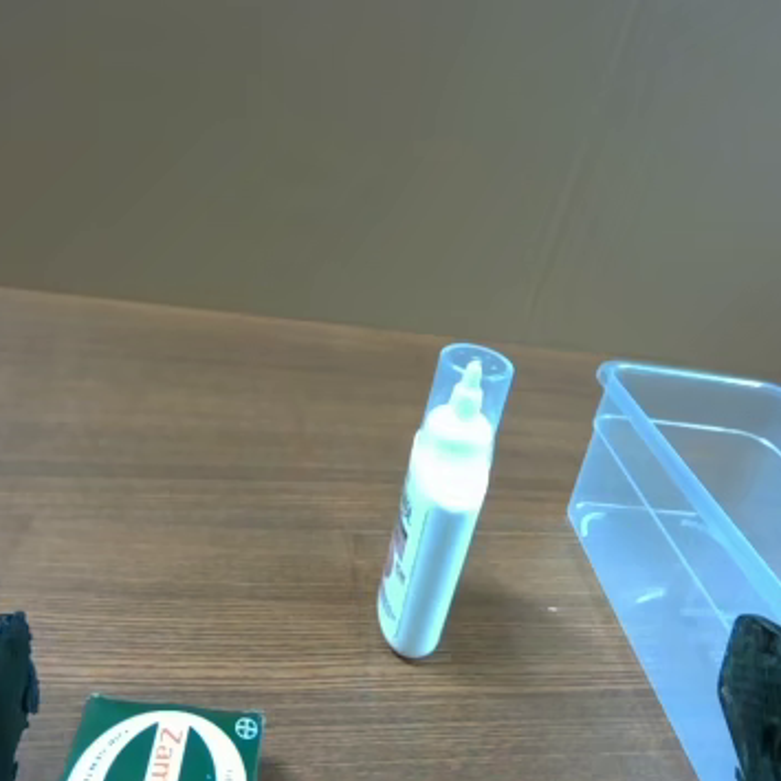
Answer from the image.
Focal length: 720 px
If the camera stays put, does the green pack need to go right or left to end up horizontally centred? Right
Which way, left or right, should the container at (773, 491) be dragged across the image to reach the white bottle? Left
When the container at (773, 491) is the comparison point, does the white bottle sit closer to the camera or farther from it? Closer
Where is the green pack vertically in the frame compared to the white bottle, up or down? Down
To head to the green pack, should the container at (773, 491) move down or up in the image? Down
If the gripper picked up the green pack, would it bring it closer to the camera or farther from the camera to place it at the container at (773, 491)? Farther
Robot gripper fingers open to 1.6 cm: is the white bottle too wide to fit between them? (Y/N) Y
